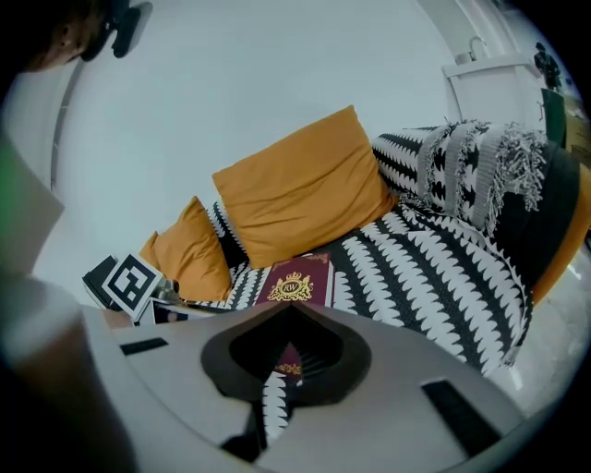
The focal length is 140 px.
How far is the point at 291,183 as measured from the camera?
14.51 inches

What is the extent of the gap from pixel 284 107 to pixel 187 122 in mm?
447

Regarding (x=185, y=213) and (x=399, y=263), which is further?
(x=185, y=213)

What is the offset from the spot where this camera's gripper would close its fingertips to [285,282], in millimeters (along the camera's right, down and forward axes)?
(-8, 44, 169)

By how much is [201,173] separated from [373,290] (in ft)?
2.518

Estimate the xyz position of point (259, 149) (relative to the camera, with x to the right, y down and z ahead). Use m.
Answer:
(-0.139, -0.359, 0.524)

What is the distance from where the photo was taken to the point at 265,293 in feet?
0.912

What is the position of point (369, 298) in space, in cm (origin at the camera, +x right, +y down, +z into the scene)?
(12.8, 10.7, 20.2)

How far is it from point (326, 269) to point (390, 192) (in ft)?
1.016

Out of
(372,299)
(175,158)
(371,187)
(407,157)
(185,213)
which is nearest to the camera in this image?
(372,299)

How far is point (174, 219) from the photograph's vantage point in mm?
649

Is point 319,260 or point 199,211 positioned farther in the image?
point 199,211

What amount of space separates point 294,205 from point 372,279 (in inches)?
10.32

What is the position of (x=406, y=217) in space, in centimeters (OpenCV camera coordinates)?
(26.2, -3.9, 26.8)

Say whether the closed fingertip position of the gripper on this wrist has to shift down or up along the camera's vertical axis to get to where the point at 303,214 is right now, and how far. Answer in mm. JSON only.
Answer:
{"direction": "up", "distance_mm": 107}

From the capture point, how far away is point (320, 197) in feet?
1.181

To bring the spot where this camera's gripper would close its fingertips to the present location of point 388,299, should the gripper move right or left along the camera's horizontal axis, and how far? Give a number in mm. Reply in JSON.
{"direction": "right", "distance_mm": 157}

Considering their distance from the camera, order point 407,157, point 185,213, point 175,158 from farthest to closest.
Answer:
1. point 175,158
2. point 185,213
3. point 407,157

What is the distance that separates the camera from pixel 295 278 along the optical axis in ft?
0.885

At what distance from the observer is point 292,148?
14.38 inches

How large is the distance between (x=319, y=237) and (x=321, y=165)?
7.73 inches

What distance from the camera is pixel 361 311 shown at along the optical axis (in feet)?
0.637

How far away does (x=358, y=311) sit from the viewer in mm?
197

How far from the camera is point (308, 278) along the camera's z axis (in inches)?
10.03

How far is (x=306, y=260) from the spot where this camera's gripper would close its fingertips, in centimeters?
19.6

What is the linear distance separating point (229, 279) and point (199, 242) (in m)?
0.169

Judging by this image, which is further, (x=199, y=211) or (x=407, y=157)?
(x=199, y=211)
